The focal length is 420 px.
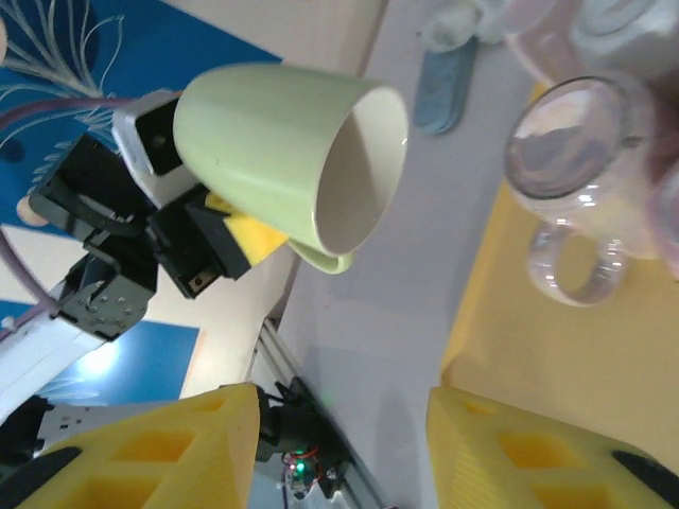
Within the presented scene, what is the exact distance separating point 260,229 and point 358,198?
0.197ft

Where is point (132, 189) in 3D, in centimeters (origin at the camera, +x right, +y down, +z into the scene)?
(-15.9, -5.1, 32.2)

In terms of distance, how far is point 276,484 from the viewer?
25.99 inches

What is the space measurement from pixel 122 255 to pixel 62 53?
1.542ft

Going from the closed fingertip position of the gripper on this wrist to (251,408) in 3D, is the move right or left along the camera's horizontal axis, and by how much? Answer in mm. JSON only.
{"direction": "left", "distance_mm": 19}

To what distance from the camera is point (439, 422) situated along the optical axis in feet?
0.275

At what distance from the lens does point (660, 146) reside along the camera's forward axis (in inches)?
8.00

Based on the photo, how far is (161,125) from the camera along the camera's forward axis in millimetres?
253

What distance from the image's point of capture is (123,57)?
25.75 inches

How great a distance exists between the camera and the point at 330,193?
0.788 ft

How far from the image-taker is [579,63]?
0.258 m

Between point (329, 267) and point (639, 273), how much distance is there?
8.58 inches

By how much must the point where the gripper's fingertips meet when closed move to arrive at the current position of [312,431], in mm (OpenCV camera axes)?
(-36, 212, 485)

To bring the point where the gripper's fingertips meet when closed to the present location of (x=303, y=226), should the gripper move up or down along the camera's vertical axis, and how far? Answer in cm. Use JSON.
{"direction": "up", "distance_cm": 4.6}

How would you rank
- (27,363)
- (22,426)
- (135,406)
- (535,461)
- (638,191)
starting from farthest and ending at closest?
(135,406)
(22,426)
(27,363)
(638,191)
(535,461)

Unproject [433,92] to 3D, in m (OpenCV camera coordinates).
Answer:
(0.114, -0.193, 0.494)

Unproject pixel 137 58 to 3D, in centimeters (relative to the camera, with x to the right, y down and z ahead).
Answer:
(-32.0, -31.4, 66.2)

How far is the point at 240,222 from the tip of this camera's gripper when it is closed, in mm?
168

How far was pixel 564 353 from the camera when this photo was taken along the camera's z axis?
0.319 m

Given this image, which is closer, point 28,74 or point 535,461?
point 535,461

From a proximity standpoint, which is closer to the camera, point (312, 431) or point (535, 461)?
point (535, 461)

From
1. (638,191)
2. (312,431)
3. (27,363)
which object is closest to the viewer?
(638,191)

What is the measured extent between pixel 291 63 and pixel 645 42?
0.646 metres

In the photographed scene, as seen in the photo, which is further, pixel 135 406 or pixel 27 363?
pixel 135 406

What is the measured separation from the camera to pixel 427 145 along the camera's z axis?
537mm

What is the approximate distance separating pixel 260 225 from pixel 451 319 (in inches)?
10.35

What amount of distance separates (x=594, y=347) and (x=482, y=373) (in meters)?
0.104
